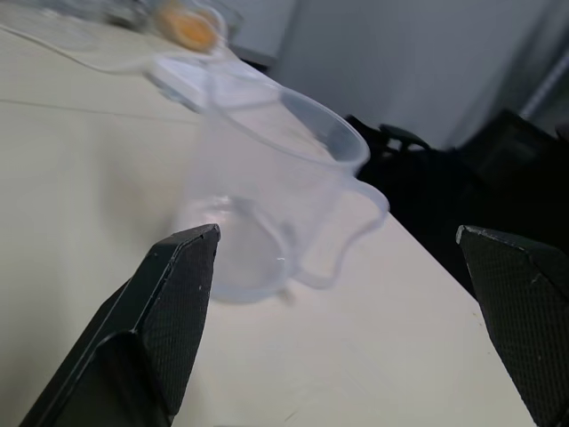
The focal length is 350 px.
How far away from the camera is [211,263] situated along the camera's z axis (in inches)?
3.79

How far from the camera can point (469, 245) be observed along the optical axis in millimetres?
96

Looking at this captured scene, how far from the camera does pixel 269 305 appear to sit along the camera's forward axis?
23.0cm

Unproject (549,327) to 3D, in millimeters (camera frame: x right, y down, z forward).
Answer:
(51, 22, 66)

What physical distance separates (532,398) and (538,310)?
18mm

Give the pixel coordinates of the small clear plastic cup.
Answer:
[267, 191]

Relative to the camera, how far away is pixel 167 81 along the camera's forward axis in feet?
1.348

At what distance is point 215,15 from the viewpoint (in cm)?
63.1

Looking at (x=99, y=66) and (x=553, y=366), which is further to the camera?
(x=99, y=66)

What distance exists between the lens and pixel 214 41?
0.621 meters

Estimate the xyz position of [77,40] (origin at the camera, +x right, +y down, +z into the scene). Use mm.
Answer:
(-254, -214, 433)

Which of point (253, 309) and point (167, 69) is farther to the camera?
point (167, 69)

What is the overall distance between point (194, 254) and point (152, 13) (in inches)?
23.35

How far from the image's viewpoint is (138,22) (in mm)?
544

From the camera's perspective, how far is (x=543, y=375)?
0.222ft

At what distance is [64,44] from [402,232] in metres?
0.447

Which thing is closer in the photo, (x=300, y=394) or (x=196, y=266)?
(x=196, y=266)

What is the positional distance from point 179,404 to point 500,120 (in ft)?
3.348
